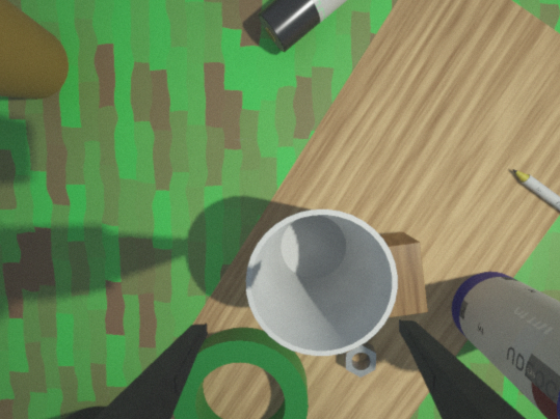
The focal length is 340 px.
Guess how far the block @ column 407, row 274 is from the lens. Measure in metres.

0.254 meters

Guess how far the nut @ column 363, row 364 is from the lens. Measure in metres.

0.301 meters

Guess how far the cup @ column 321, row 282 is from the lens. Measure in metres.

0.285 meters

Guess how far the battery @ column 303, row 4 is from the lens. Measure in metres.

0.243 meters

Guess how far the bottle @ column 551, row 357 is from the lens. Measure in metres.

0.190 meters

